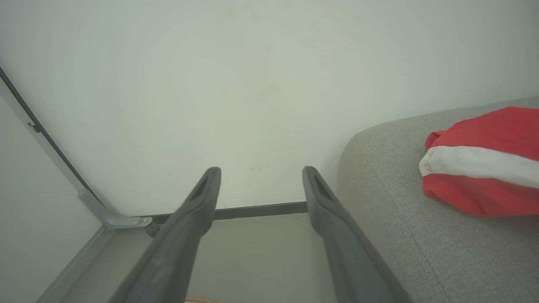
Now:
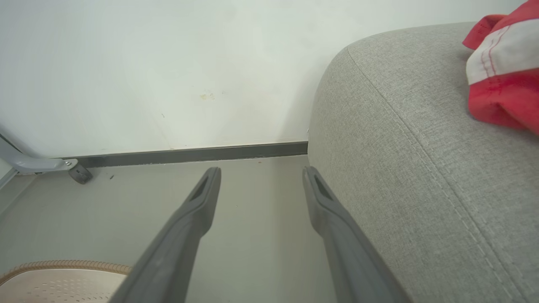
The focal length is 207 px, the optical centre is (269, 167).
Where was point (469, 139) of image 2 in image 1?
[423, 209]
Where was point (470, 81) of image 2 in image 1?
[422, 174]
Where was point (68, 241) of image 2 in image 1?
hidden
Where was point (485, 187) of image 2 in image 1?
[429, 236]
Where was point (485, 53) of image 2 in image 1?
[425, 161]
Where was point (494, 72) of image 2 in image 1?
[431, 172]
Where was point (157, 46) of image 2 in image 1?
[224, 139]
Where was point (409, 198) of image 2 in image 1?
[394, 244]
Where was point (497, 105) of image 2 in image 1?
[431, 191]
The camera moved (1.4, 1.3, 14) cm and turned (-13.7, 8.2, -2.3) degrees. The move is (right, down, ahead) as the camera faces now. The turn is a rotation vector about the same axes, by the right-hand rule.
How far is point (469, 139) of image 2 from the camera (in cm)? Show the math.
Same point in image 1: (423, 209)
Lens distortion: too large to triangulate
Estimated depth ≈ 13.2 cm
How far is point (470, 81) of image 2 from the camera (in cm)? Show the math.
Same point in image 1: (422, 174)
Lens distortion: too large to triangulate
Estimated depth ≈ 14.1 cm
